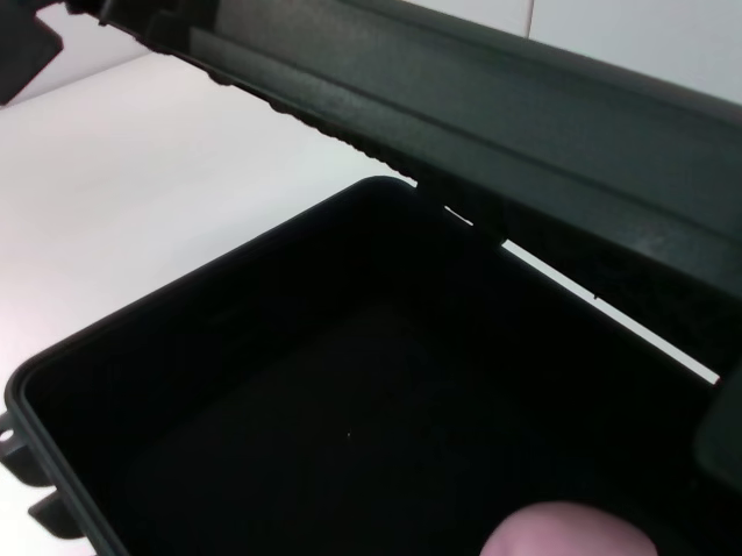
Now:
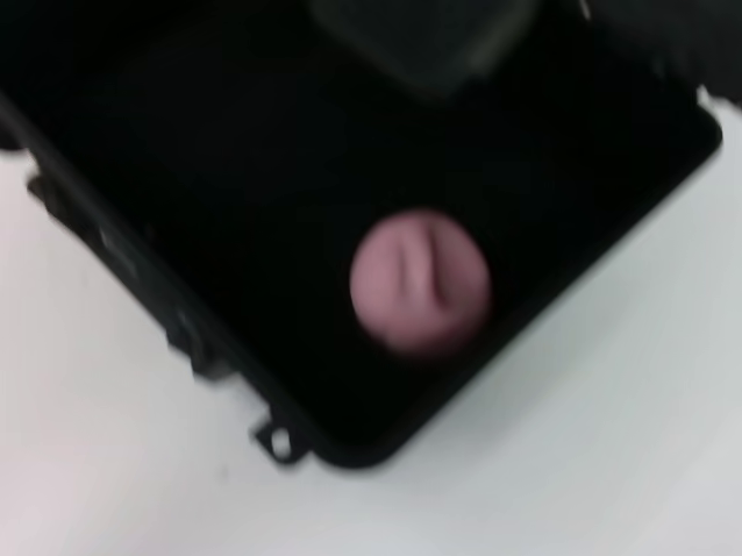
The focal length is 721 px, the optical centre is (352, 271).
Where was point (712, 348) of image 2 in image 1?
out of view
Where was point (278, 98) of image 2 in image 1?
[365, 462]
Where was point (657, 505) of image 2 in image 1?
out of view
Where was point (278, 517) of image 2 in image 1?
out of view
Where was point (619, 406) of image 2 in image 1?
out of view
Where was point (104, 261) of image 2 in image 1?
out of view
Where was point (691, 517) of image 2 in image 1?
out of view
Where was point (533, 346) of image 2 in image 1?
out of view
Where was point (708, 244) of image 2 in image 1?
out of view
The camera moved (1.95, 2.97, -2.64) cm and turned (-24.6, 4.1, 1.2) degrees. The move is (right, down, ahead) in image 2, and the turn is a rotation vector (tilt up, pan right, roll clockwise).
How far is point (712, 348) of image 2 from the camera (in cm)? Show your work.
In image 1: out of view, so can't triangulate
Depth by eye ~ 34.7 cm
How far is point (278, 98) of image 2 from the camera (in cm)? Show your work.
In image 1: (365, 462)
Lens distortion: small
Corrected for the turn = (365, 462) rotated by (24.6, -4.1, -1.2) degrees = (313, 147)
Parallax in y = 147 - 98 = 49 px
Pixels from centre = 147 - 271 = -124 px
Depth = (focal length * move down - pixels from centre * move ahead) / parallax = (721 * 2.97 - (-124) * (-2.64)) / 49 = (2141.37 - 327.36) / 49 = 1814.01 / 49 = 37.0 cm
